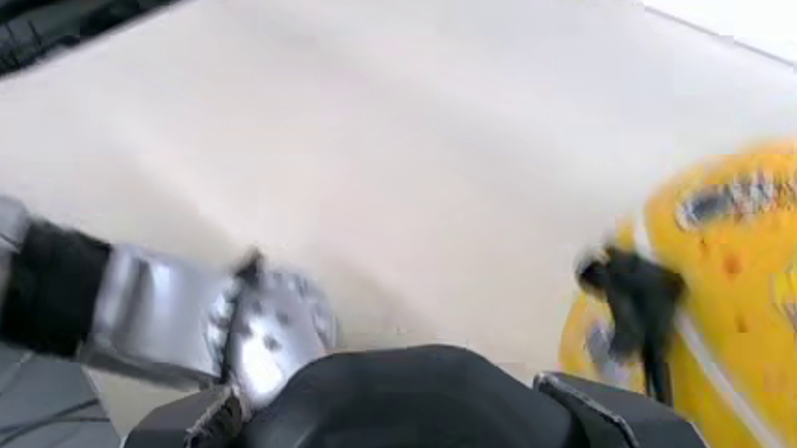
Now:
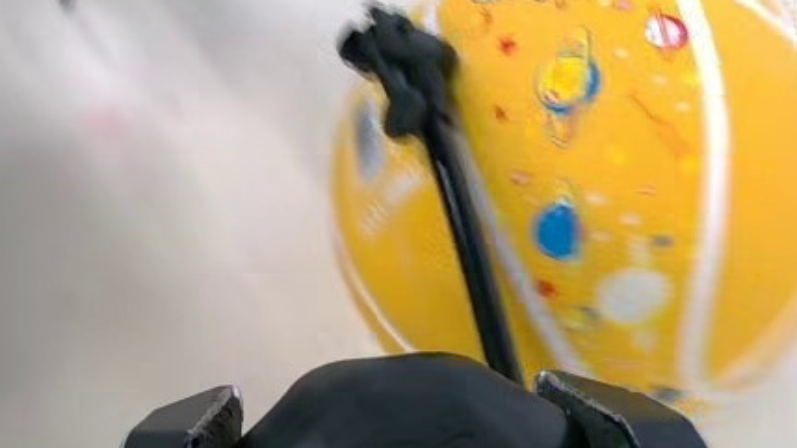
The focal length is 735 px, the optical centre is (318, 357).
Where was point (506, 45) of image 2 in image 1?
[730, 266]
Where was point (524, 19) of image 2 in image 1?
[741, 242]
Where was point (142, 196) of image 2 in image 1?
hidden
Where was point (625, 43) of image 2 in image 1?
out of view
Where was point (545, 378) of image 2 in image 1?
on the gripper
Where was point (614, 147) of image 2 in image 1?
out of view
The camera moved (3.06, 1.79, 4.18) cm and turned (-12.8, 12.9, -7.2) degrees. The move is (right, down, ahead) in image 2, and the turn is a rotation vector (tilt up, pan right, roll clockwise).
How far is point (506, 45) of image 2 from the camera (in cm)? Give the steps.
Match in image 1: (730, 266)
Lens distortion: small
Without the rotation = (730, 266) rotated by (12.8, -12.9, 7.2) degrees = (564, 150)
Parallax in y = 150 - 45 = 105 px
Pixels from centre = 150 - 357 = -207 px
Depth = (focal length × move down - pixels from centre × move ahead) / parallax = (735 × 1.79 - (-207) × 4.18) / 105 = (1315.65 - (-865.26)) / 105 = 2180.91 / 105 = 20.8 cm
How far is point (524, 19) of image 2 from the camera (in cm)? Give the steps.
Match in image 1: (741, 242)
Lens distortion: small
Without the rotation = (741, 242) rotated by (12.8, -12.9, 7.2) degrees = (578, 128)
Parallax in y = 128 - 19 = 109 px
Pixels from centre = 128 - 357 = -229 px
Depth = (focal length × move down - pixels from centre × move ahead) / parallax = (735 × 1.79 - (-229) × 4.18) / 109 = (1315.65 - (-957.22)) / 109 = 2272.87 / 109 = 20.9 cm
